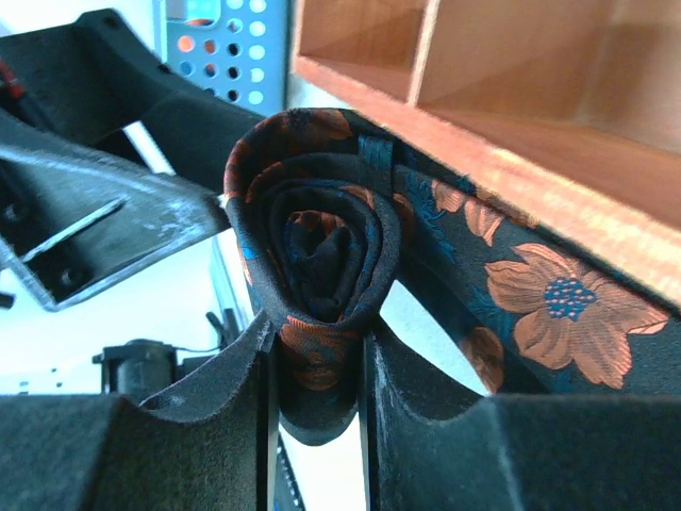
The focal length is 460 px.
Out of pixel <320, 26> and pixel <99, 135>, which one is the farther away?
That would be pixel <99, 135>.
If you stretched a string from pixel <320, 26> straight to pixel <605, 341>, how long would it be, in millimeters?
Estimated: 131 mm.
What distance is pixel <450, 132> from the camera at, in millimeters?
Depth: 84 mm.
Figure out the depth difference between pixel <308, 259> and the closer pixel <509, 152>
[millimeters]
61 mm, approximately.
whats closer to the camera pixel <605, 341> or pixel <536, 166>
The nearer one is pixel <536, 166>.
